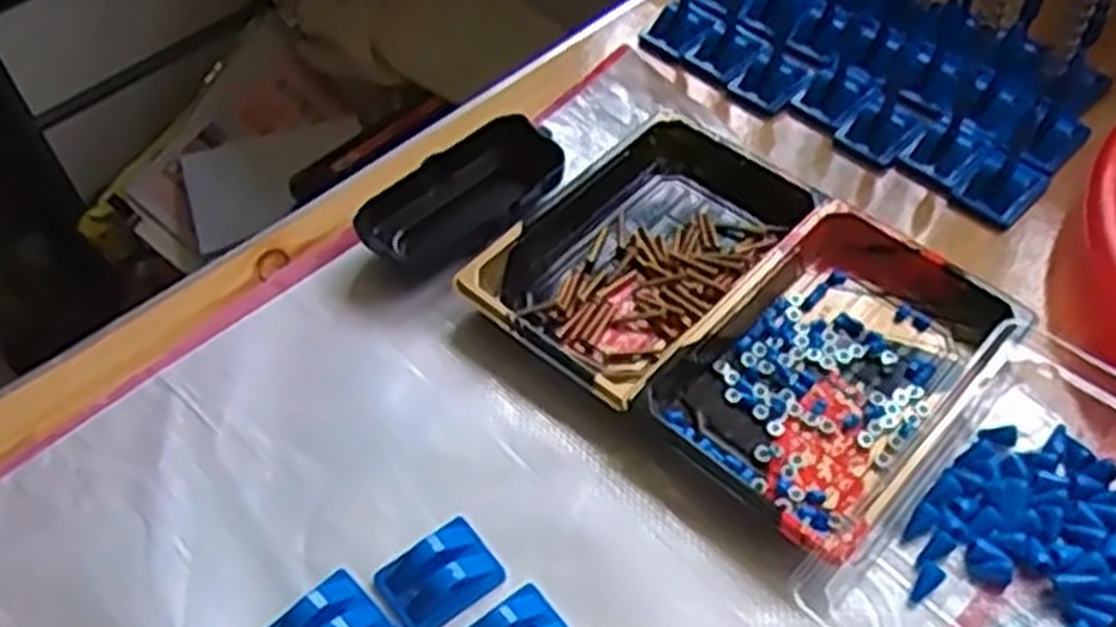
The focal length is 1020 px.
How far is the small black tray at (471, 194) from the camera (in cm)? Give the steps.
Endpoints: (378, 256), (548, 136)
Real size ~ 10.7 cm
Size in pixels = sqrt((548 - 378)**2 + (256 - 136)**2) = 208 px
Distance from the camera = focal length * real size / size in pixels = 1020 * 10.7 / 208 = 52.5 cm
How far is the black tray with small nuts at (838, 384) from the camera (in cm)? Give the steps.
Endpoints: (923, 248), (736, 494)
Real size ~ 13.6 cm
Size in pixels = sqrt((923 - 736)**2 + (494 - 248)**2) = 309 px
Distance from the camera = focal length * real size / size in pixels = 1020 * 13.6 / 309 = 44.9 cm
